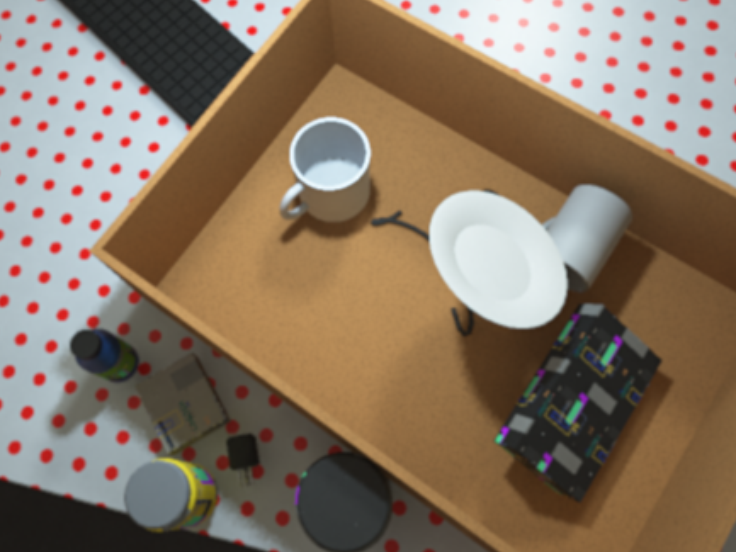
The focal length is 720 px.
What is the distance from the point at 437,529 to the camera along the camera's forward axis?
77.8cm

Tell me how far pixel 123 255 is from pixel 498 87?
43.3 centimetres

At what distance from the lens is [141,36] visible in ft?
3.087

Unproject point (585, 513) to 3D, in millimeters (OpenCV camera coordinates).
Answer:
(223, 245, 780)

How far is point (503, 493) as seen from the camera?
2.577 ft

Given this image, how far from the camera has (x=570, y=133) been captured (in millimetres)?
768

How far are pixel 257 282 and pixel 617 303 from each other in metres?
0.413

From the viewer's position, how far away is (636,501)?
0.783 metres

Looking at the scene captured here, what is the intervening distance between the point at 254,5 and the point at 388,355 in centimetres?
51.6

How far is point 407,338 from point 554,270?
0.183 m

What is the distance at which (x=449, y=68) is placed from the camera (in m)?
0.795

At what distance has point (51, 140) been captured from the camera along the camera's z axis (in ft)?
3.005

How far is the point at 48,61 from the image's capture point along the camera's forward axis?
0.951 m

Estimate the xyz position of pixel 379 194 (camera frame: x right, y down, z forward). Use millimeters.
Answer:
(14, -100, 886)

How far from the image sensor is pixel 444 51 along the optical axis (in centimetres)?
77.3

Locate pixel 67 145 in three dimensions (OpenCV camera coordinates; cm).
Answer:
(-39.2, -17.0, 91.3)

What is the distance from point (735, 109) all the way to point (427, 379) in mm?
511

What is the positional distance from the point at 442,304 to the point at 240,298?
0.236m
